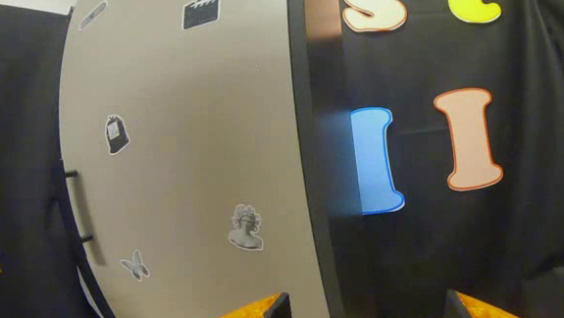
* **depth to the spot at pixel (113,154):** 32.3 centimeters
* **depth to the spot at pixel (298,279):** 26.2 centimeters
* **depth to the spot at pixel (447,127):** 53.1 centimeters
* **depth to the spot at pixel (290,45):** 23.8 centimeters
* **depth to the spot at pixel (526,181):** 47.7 centimeters
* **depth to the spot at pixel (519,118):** 47.0 centimeters
